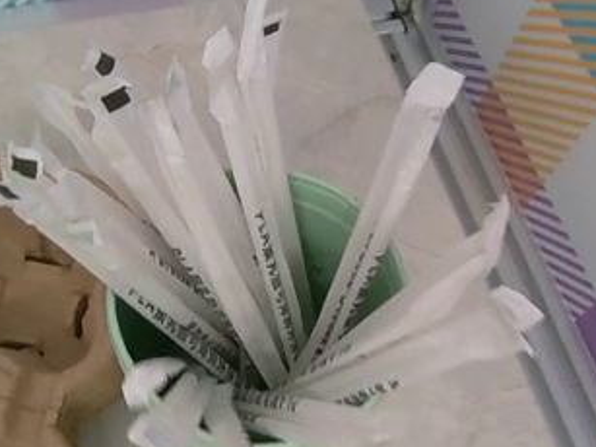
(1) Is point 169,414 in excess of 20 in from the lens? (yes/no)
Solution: No.
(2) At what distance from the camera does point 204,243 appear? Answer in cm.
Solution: Approximately 24.8 cm.
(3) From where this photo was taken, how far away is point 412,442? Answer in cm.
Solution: 40.2 cm from the camera.
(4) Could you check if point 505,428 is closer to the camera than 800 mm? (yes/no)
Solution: Yes.
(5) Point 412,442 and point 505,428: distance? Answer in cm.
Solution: 5.5 cm
